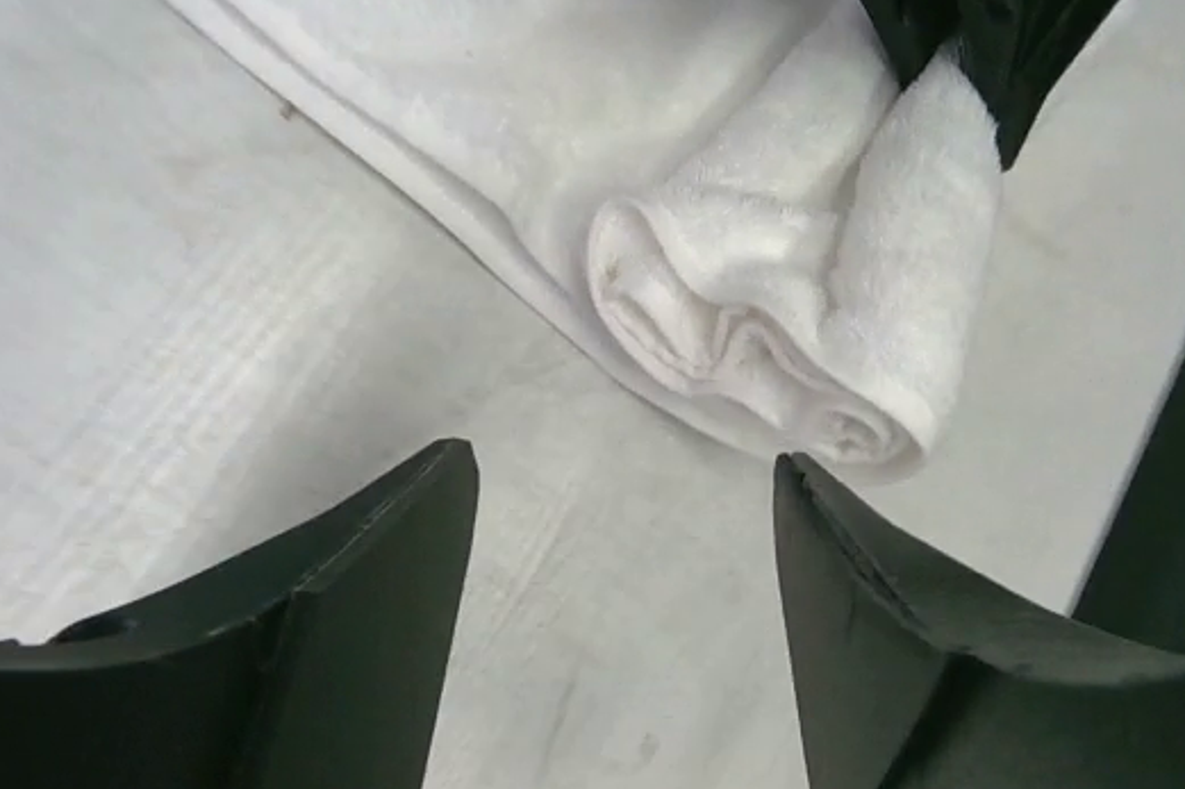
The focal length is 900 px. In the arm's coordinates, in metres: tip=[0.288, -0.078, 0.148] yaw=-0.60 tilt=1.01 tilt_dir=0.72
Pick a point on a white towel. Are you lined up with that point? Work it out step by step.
White towel: pixel (633, 94)
Where the gripper would land, going straight down: (473, 449)
Gap right in the image ≈ 0.052 m
Gap up in the image ≈ 0.122 m
Image right, in the arm's axes = (cos(yaw), sin(yaw)) = (cos(-0.60), sin(-0.60)) = (0.825, -0.565)
Image up, in the arm's axes = (-sin(yaw), cos(yaw)) = (0.565, 0.825)
Move = gap right × image right + gap up × image up = 0.052 × (0.825, -0.565) + 0.122 × (0.565, 0.825) = (0.112, 0.071) m
Target = tip + move = (0.288, -0.078) + (0.112, 0.071) = (0.400, -0.007) m
Length of the move = √(0.112² + 0.071²) = 0.133 m
Lined up (within 0.02 m)? 0.133 ≥ 0.02, so no
